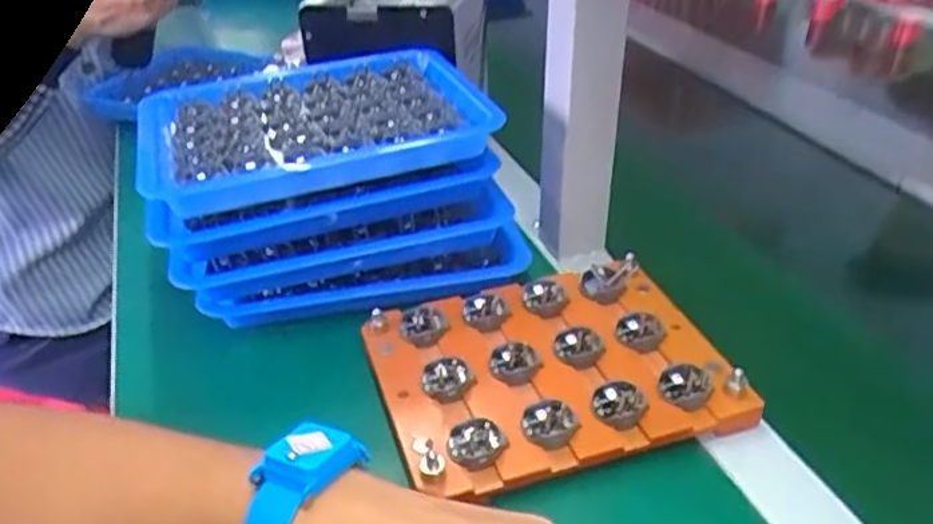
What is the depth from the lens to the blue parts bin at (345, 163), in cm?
52.7
